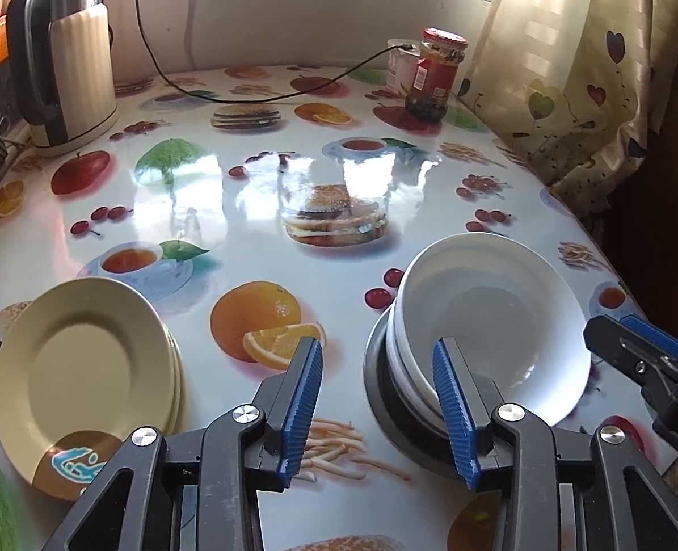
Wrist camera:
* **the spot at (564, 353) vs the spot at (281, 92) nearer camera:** spot at (564, 353)
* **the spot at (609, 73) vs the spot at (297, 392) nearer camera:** spot at (297, 392)
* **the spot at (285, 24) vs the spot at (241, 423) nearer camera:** spot at (241, 423)
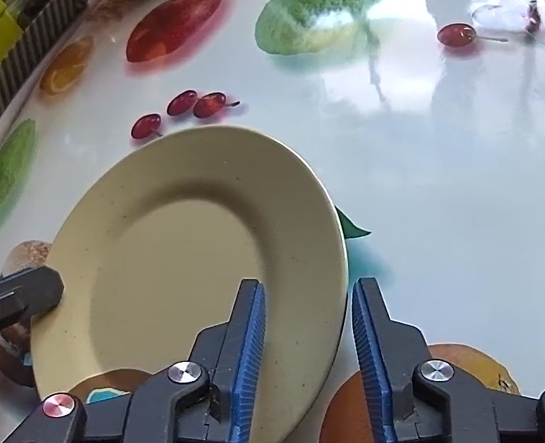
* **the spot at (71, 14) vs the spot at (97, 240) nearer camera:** spot at (97, 240)
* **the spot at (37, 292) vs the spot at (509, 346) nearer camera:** spot at (509, 346)
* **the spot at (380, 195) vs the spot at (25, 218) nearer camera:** spot at (380, 195)
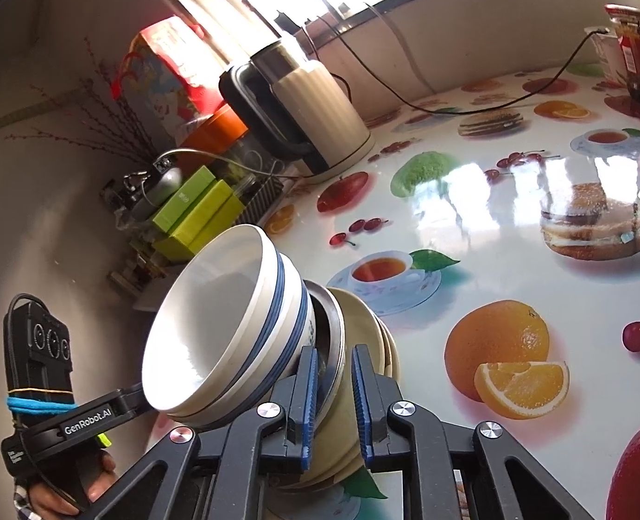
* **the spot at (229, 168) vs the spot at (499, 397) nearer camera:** spot at (499, 397)
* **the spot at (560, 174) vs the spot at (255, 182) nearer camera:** spot at (560, 174)
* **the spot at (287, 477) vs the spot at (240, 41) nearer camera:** spot at (287, 477)
